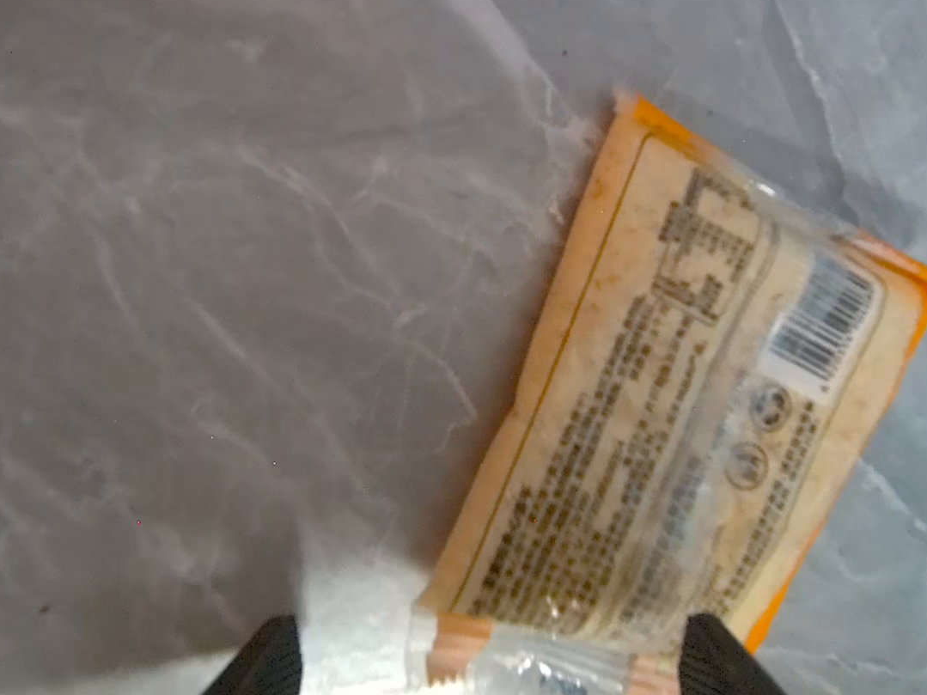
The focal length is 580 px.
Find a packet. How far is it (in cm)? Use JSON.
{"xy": [734, 321], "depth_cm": 10.1}
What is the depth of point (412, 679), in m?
0.109
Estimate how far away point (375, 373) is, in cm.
10.0
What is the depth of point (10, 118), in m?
0.081
